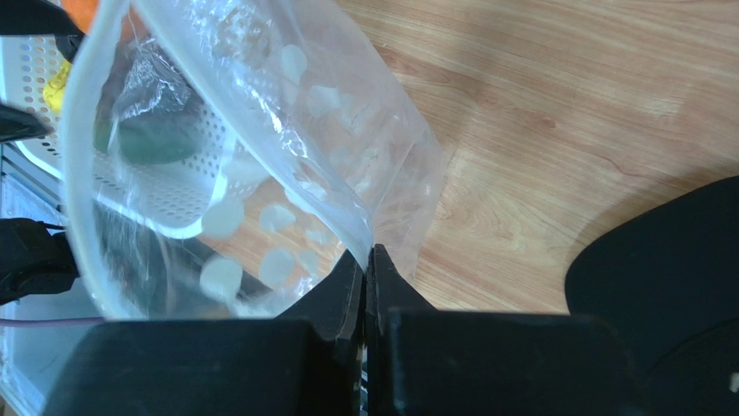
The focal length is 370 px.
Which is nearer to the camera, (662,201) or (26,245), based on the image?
(662,201)

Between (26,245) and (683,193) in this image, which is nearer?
(683,193)

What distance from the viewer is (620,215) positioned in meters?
0.26

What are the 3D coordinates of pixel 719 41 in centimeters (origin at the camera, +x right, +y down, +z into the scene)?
(21.5, -10.0, 22.5)

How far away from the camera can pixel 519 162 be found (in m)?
0.28

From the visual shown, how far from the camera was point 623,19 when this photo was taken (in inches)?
9.54

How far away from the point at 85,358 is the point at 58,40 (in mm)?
551

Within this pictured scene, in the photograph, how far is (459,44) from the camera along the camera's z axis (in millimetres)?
289

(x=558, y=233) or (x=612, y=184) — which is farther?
(x=558, y=233)

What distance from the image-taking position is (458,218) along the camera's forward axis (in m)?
0.31

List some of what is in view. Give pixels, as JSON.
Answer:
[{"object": "zipper strip", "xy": [77, 173]}]

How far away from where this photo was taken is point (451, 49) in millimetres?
292

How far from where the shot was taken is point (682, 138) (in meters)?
0.24

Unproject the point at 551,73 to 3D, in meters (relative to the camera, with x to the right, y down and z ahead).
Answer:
(0.134, -0.096, 0.265)

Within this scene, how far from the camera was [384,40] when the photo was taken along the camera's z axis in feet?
1.03

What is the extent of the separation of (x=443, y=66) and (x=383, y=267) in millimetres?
233

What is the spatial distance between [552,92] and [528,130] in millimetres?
30

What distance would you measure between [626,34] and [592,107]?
49 millimetres
